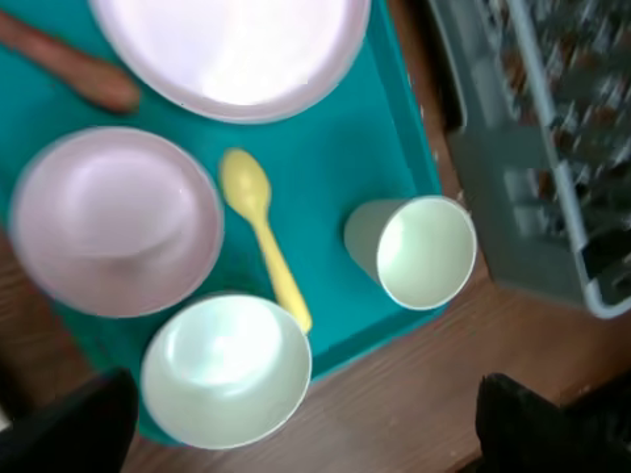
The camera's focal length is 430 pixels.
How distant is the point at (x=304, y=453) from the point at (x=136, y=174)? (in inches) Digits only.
11

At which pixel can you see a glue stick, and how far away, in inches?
No glue stick in view

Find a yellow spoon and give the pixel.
(x=262, y=230)

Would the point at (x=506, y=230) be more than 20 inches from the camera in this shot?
No

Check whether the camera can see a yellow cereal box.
No

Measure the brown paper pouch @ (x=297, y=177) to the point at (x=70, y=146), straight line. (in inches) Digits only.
Not found

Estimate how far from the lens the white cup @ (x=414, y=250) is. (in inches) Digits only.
12

